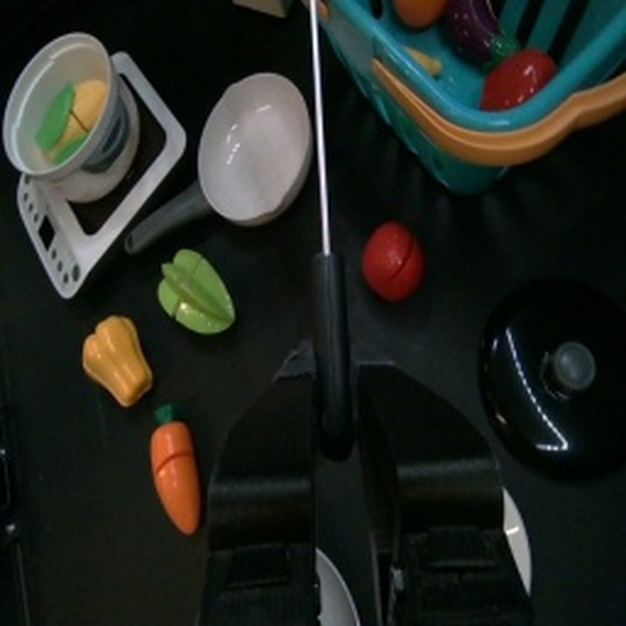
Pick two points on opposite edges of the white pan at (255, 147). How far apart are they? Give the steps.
True span ≈ 10.5 cm
Edge pixels: (199, 159), (281, 214)
Span in the image = √((281 - 199)² + (214 - 159)²) = 99 px
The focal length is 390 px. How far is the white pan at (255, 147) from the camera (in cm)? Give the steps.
Depth = focal length × true span / span in the image = 390 × 10.5 / 99 = 41.4 cm
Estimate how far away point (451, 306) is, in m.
0.33
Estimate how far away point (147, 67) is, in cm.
48.2
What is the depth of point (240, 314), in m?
0.39
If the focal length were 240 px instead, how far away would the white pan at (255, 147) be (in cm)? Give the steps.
Depth = focal length × true span / span in the image = 240 × 10.5 / 99 = 25.5 cm
